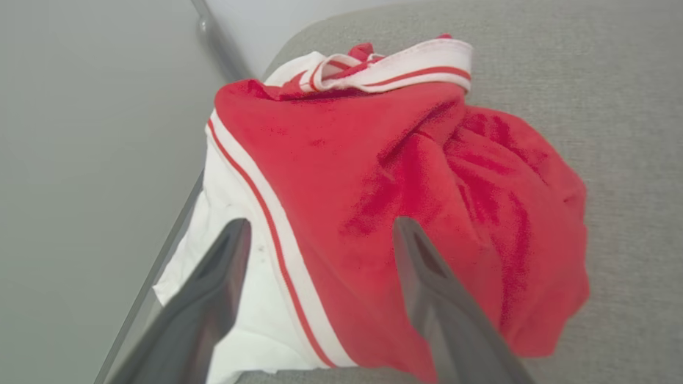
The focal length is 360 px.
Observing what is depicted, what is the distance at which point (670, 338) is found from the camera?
14.2 centimetres

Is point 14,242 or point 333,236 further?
point 14,242

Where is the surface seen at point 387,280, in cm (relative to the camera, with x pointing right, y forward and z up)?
(1.6, 12.9, -3.2)

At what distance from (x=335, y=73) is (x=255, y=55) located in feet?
1.845

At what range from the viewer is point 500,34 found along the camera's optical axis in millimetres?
281

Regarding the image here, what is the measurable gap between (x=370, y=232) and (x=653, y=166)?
16.1 centimetres

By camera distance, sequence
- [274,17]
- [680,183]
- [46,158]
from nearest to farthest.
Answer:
[680,183] < [46,158] < [274,17]

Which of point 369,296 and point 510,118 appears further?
point 510,118

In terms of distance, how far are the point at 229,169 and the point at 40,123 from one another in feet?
1.064

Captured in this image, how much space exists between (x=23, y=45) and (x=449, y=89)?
42.1 cm

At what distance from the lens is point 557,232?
13.6 cm

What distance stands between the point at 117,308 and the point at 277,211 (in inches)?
17.48

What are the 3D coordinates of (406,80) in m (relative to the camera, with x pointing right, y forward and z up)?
(0.032, 0.183, 0.056)

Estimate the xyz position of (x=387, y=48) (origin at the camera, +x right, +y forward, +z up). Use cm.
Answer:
(3.8, 30.6, 12.0)

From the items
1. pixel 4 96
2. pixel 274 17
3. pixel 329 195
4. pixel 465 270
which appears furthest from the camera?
pixel 274 17

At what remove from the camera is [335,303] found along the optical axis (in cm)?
14.6

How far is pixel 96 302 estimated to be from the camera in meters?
0.446

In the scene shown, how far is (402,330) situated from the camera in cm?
12.8

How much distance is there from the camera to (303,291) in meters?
0.154

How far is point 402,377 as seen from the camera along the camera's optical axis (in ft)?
0.524

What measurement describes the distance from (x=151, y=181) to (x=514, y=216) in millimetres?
504

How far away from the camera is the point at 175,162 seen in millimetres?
548
